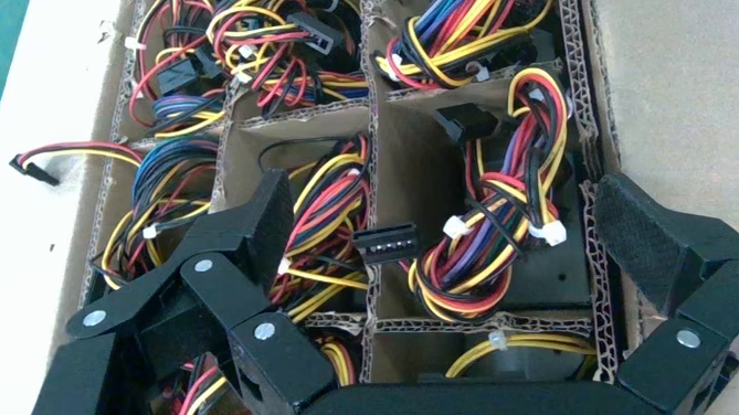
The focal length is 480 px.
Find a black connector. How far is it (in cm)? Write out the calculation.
Pixel: (387, 243)
Edge pixels: (355, 249), (418, 240)
Span in the image = √((418 − 355)² + (249 − 240)²) = 64 px
Real span ≈ 2.2 cm
Depth = focal length × real span / span in the image = 480 × 2.2 / 64 = 16.5 cm
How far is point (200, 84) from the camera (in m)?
0.261
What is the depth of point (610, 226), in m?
0.136
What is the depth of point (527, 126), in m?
0.135
